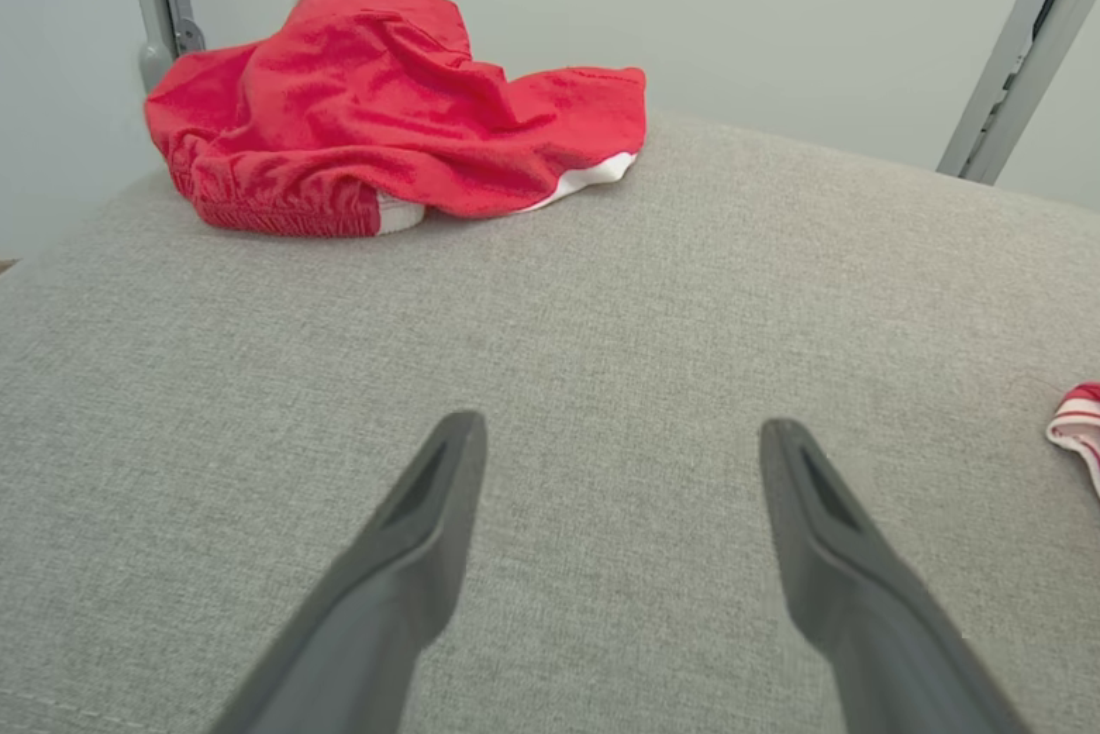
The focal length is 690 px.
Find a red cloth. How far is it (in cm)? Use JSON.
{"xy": [341, 112], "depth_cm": 31.1}
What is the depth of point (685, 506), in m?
0.231
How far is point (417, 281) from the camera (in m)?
0.291
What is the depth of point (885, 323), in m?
0.313
